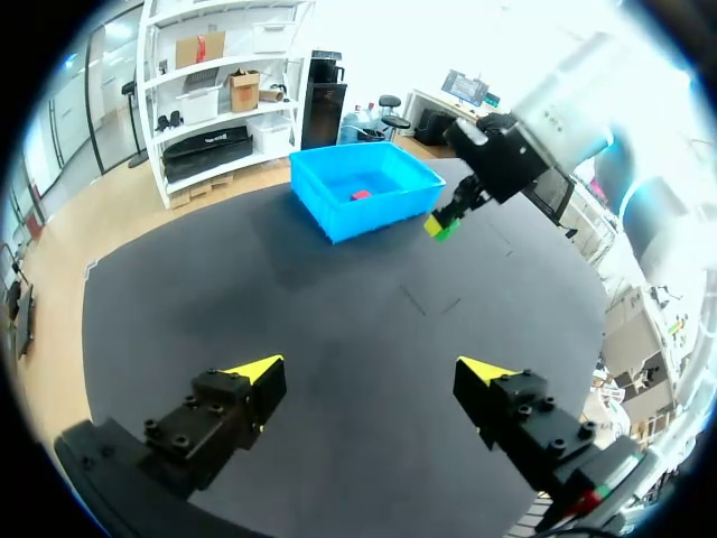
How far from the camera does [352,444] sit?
7.35 inches

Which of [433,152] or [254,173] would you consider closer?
[254,173]

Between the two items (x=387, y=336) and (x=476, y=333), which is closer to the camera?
(x=387, y=336)

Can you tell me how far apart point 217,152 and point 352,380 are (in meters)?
1.764

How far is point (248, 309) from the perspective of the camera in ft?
0.814

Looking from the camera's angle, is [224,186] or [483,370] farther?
[224,186]

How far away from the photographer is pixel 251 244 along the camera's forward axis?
11.98 inches

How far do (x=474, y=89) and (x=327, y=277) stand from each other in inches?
116.65

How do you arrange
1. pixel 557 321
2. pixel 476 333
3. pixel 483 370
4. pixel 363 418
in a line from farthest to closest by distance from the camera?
pixel 557 321, pixel 476 333, pixel 363 418, pixel 483 370

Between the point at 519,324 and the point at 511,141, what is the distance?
273 mm

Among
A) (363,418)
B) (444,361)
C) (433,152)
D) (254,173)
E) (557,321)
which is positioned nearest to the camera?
(363,418)

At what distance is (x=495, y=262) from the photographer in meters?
0.393

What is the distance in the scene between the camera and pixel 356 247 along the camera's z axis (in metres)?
0.341

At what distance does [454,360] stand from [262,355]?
222mm

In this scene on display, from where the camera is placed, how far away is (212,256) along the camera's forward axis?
0.278 m

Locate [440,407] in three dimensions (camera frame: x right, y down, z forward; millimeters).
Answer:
(80, 149, 225)

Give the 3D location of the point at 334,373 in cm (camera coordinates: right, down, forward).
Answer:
(-3.6, 10.4, 22.9)

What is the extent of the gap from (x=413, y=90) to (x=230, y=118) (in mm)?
1990

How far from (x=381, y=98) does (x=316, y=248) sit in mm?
2268

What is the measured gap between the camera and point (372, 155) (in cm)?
43.9

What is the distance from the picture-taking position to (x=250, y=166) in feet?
5.272

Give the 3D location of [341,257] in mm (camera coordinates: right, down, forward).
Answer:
(-39, -23, 324)

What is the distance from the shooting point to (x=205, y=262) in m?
0.269
